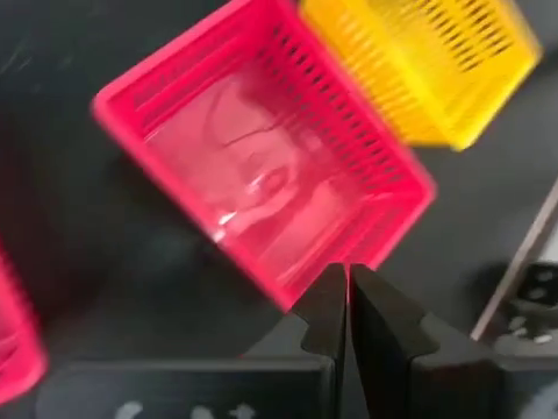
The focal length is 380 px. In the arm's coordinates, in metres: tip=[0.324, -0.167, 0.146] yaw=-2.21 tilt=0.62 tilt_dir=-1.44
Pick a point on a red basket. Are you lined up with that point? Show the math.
Red basket: at (238, 115)
Spot straight below the gripper: (259, 263)
Error right in the picture ≈ 0.005 m (measured in the arm's xy plane; from this camera angle, the point appears left of the landing spot)
Error up in the picture ≈ 0.089 m
Picture right, in the arm's axes = (cos(yaw), sin(yaw)) = (cos(-2.21), sin(-2.21)) = (-0.597, -0.803)
Picture up, in the arm's axes = (-sin(yaw), cos(yaw)) = (0.803, -0.597)
Move = error right × picture right + error up × picture up = 0.005 × (-0.597, -0.803) + 0.089 × (0.803, -0.597) = (0.068, -0.057) m
Goal = tip + move = (0.324, -0.167) + (0.068, -0.057) = (0.392, -0.224) m
Distance to move = √(0.068² + (-0.057)²) = 0.089 m
Lined up (within 0.02 m)? 0.089 ≥ 0.02, so no
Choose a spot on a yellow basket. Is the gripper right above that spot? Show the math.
Yellow basket: at (441, 56)
Spot straight below the gripper: (259, 263)
Error right in the picture ≈ 0.169 m
Error up in the picture ≈ 0.161 m
Picture right, in the arm's axes = (cos(yaw), sin(yaw)) = (cos(-2.21), sin(-2.21)) = (-0.597, -0.803)
Picture up, in the arm's axes = (-sin(yaw), cos(yaw)) = (0.803, -0.597)
Move = error right × picture right + error up × picture up = 0.169 × (-0.597, -0.803) + 0.161 × (0.803, -0.597) = (0.028, -0.232) m
Goal = tip + move = (0.324, -0.167) + (0.028, -0.232) = (0.352, -0.399) m
Distance to move = √(0.028² + (-0.232)²) = 0.234 m
Lined up (within 0.02 m)? 0.234 ≥ 0.02, so no
